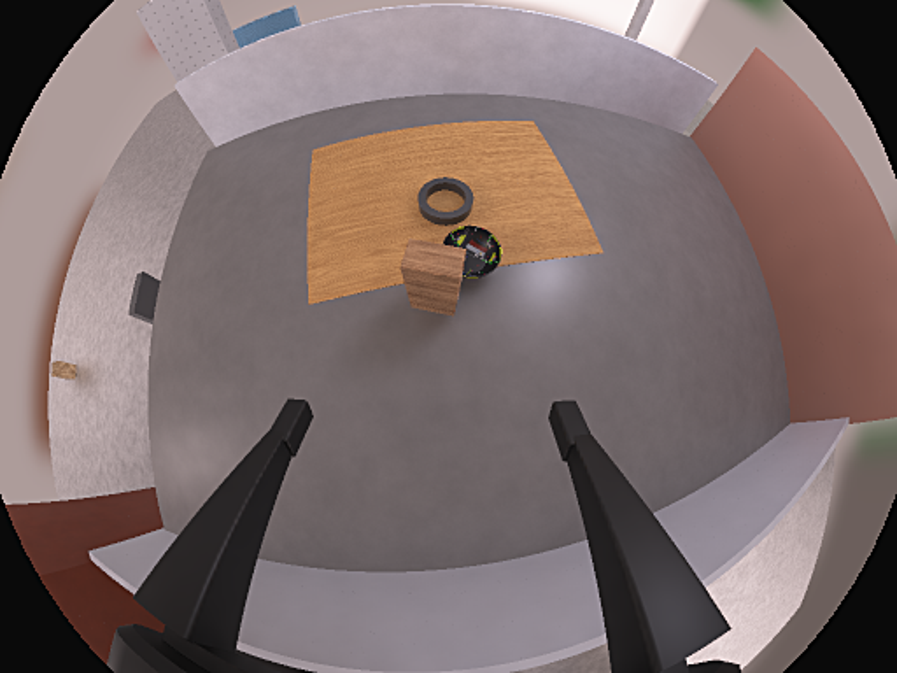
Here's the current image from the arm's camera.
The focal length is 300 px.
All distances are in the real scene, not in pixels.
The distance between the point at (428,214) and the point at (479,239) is 4.1 inches.
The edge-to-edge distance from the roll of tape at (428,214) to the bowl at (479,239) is 1.2 inches.
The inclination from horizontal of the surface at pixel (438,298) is 90 deg.
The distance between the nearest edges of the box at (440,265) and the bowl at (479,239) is 0.7 inches.
